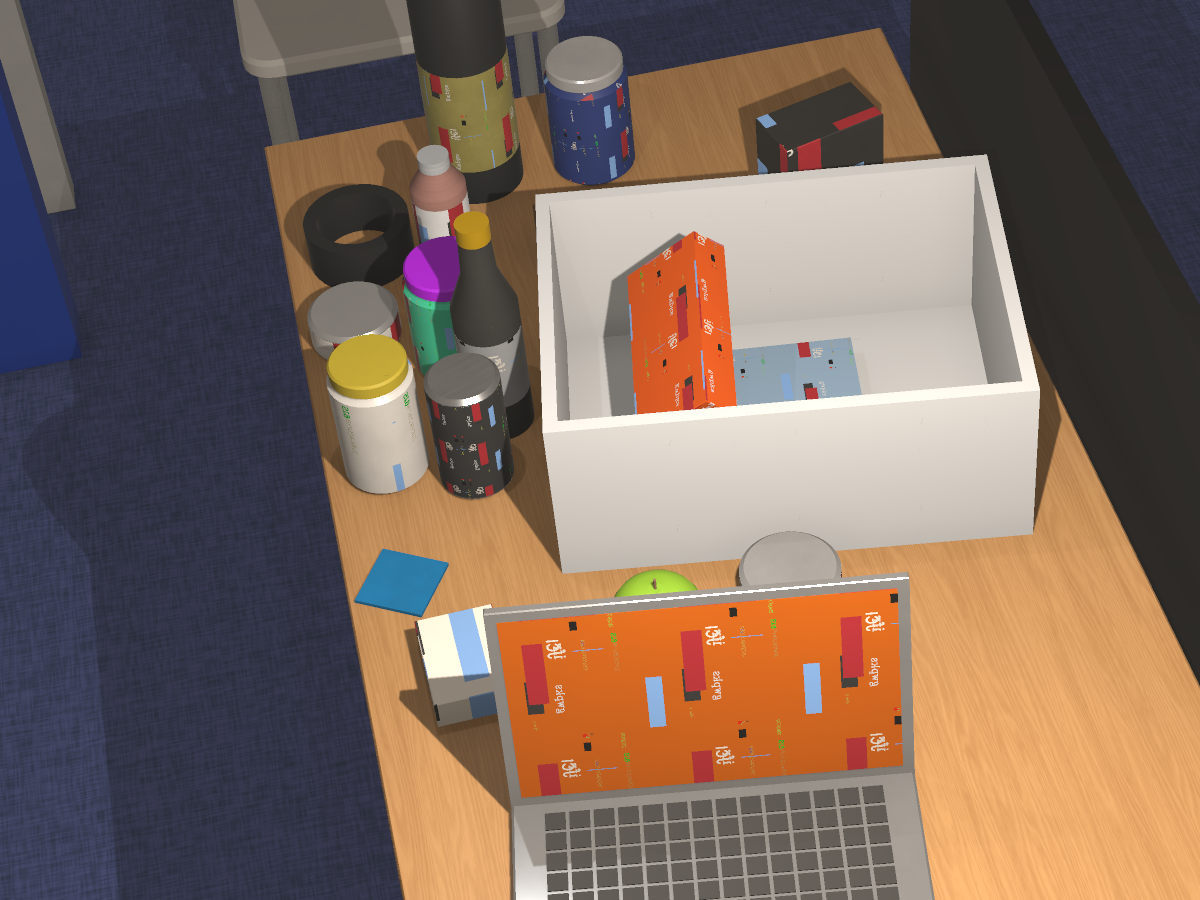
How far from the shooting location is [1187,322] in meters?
2.044

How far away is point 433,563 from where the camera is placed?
7.326 ft

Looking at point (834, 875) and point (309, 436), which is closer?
point (834, 875)

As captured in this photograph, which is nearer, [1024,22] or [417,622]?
[417,622]

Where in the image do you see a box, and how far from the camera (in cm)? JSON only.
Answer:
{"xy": [682, 329], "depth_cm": 217.9}

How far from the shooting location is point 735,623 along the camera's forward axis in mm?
1934

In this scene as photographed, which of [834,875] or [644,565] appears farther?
[644,565]

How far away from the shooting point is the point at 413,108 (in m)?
4.107

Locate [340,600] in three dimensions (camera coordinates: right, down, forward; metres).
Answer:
(-0.338, 0.196, 3.387)

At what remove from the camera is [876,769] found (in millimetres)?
2021

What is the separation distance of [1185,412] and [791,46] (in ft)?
2.571

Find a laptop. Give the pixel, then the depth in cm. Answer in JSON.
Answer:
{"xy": [713, 744], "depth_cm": 200.2}

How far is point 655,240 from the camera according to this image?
233.5cm

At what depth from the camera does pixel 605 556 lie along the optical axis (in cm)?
220.3

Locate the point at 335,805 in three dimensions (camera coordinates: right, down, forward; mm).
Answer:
(-320, 431, 3153)

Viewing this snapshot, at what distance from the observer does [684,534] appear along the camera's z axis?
2188 mm

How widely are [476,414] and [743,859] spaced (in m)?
0.465

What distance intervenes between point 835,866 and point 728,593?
0.755ft

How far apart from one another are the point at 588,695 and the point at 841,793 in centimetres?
21.6
